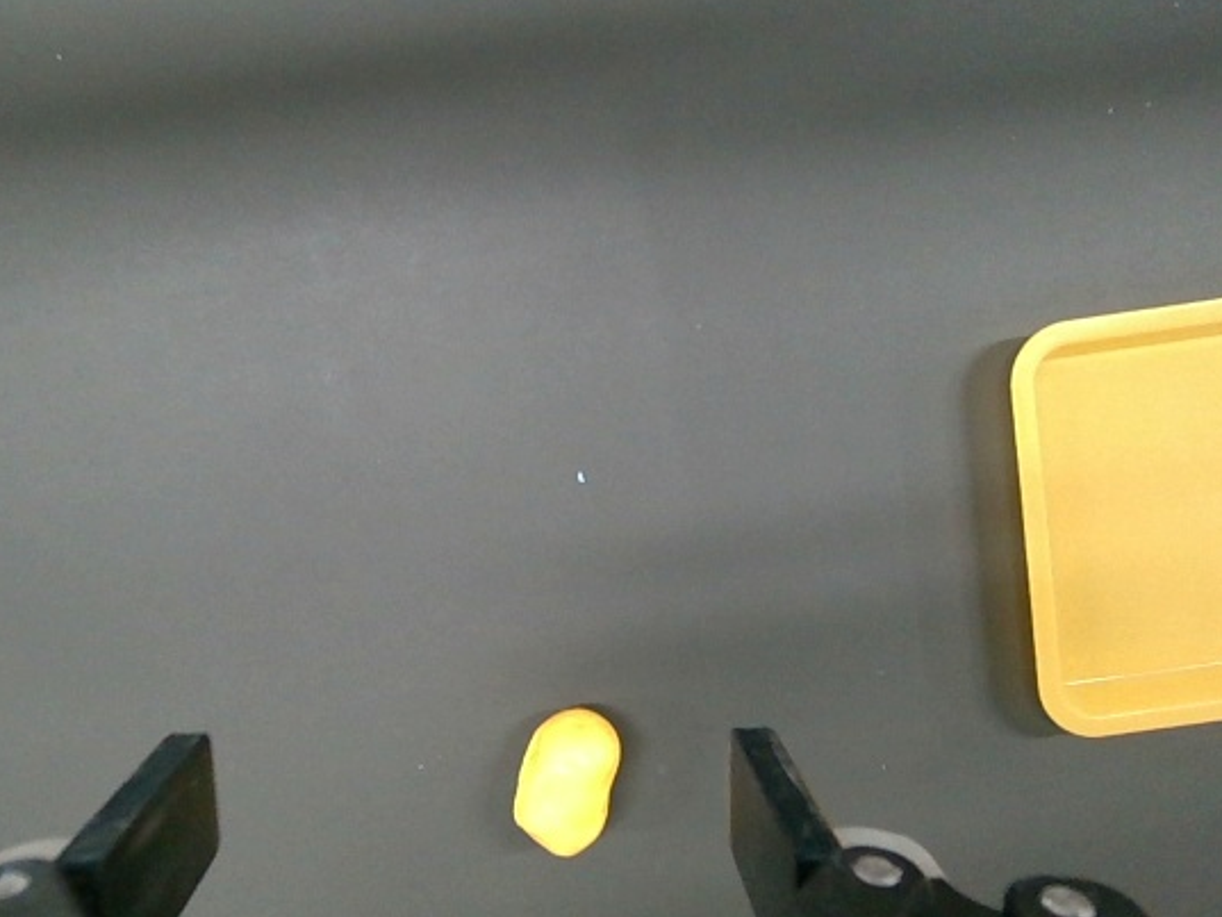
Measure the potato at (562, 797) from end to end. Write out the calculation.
Actual span ≈ 8.9 cm
Edges: (550, 849), (583, 707)
Span in pixels = √((583 − 550)² + (849 − 707)²) = 146 px
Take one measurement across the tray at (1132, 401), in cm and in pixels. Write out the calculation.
Actual span ≈ 26.7 cm
Edges: (1130, 312), (1130, 731)
Span in pixels = 731 − 312 = 419 px
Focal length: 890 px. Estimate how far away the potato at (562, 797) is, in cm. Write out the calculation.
Distance from the camera = focal length × actual span ÷ span in pixels = 890 × 8.9 ÷ 146 = 54.3 cm
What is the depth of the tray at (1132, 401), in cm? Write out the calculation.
Distance from the camera = focal length × actual span ÷ span in pixels = 890 × 26.7 ÷ 419 = 56.7 cm
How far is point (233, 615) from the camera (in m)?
0.581
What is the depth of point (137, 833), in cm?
12.3
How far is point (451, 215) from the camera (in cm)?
55.5
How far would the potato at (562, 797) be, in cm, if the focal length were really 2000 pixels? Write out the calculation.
Distance from the camera = focal length × actual span ÷ span in pixels = 2000 × 8.9 ÷ 146 = 121.9 cm
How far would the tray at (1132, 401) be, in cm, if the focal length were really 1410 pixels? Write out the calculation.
Distance from the camera = focal length × actual span ÷ span in pixels = 1410 × 26.7 ÷ 419 = 89.8 cm
